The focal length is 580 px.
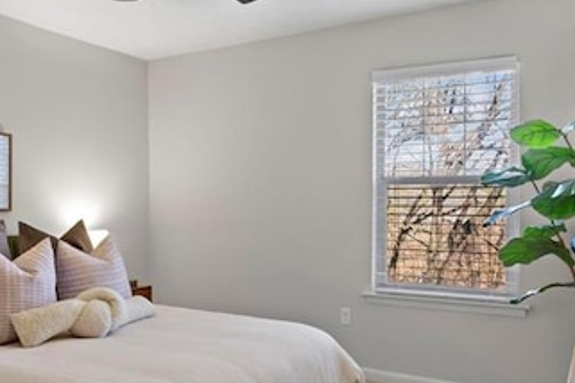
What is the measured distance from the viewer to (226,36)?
444 cm

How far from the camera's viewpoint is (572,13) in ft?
11.5

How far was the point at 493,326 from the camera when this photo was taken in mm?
3664

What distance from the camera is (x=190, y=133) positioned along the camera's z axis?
4.88m

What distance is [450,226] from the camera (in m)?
3.86

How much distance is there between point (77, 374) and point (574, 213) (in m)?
2.35

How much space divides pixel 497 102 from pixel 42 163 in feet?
10.2

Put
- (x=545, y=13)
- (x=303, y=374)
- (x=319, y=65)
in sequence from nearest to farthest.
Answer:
(x=303, y=374), (x=545, y=13), (x=319, y=65)

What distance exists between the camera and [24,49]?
13.1 ft

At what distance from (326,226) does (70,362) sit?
241 cm

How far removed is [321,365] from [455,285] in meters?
1.46

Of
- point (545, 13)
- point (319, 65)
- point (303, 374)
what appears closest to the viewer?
point (303, 374)

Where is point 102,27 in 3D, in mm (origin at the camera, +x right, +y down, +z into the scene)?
(-1320, -1162, 4146)

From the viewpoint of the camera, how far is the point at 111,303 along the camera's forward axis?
277cm

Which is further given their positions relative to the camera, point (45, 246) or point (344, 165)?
point (344, 165)

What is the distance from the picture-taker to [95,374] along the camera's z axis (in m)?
2.00

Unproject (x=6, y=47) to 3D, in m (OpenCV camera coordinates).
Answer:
(-1.90, -0.97, 3.87)

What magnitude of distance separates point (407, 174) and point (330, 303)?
3.52ft

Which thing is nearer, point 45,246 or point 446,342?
point 45,246

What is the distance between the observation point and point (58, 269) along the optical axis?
2.96m

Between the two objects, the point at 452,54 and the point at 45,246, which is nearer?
the point at 45,246

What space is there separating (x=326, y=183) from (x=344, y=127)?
42cm

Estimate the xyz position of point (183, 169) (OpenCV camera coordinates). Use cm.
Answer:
(-89, -19, 492)
